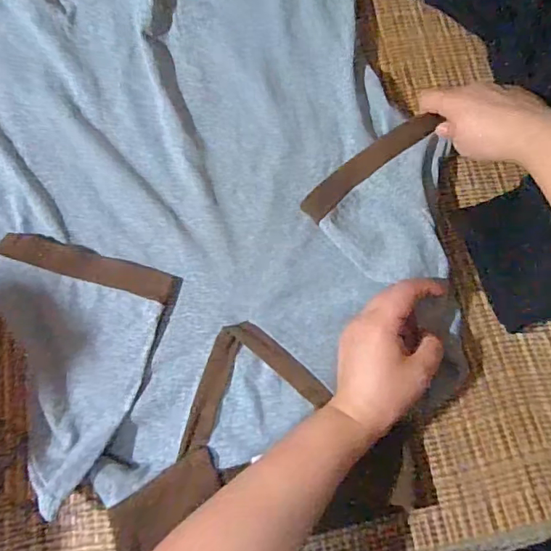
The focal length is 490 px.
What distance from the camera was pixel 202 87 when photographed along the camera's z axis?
45.3cm

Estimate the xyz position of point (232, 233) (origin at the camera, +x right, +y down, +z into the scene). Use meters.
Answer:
(-0.039, -0.042, 0.448)

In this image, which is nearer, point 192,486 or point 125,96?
point 192,486

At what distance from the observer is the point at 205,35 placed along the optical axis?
17.87 inches

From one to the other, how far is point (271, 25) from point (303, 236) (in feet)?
0.70

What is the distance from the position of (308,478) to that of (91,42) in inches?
16.88

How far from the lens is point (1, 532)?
0.42 meters

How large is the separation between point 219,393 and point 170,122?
250 millimetres

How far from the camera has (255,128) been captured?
0.45 metres

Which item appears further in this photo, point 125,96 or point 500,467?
point 125,96

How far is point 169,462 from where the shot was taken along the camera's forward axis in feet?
1.36

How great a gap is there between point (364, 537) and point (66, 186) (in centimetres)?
39.1

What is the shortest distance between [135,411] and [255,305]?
0.13 metres

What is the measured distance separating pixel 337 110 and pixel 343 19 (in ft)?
0.31

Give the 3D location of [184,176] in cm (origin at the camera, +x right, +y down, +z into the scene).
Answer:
(-8.5, -9.5, 45.0)

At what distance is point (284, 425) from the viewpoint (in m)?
0.42

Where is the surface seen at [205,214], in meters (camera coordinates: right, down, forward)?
(-0.064, -0.059, 0.449)

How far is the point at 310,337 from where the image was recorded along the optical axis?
0.43 m

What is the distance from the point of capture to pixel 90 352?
43.9 cm

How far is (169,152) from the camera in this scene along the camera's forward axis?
0.45m
